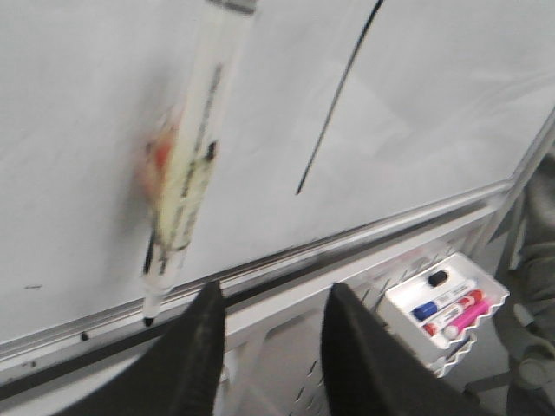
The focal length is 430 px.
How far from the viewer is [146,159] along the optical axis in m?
0.163

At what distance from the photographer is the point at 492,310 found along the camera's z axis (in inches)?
21.73

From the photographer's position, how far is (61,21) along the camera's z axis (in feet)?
0.392

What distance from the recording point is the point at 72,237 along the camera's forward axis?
15.9cm

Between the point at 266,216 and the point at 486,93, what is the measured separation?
23.3 cm

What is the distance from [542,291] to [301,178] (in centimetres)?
57.9

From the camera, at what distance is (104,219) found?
0.539 feet

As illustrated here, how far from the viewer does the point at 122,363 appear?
0.195 meters

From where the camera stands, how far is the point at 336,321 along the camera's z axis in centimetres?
10.1

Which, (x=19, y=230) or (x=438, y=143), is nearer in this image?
(x=19, y=230)

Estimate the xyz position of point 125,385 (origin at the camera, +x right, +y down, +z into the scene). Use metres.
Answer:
(-0.024, 0.030, 0.067)

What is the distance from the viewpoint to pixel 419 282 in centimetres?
55.8

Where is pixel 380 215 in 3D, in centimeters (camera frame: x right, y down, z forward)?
(8.4, 2.0, 35.0)

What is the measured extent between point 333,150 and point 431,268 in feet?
1.301

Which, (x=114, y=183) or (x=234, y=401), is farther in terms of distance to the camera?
(x=234, y=401)

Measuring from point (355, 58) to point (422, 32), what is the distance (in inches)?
2.18

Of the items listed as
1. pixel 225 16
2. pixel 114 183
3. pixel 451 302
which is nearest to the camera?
pixel 225 16

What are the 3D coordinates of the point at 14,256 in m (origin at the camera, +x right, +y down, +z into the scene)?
(-0.090, 0.023, 0.147)

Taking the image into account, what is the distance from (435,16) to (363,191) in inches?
4.71

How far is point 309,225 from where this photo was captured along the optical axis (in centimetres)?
27.7

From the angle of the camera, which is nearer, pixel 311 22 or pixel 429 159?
pixel 311 22

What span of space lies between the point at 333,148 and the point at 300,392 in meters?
0.330

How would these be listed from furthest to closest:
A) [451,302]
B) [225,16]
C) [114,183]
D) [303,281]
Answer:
[451,302] → [303,281] → [114,183] → [225,16]
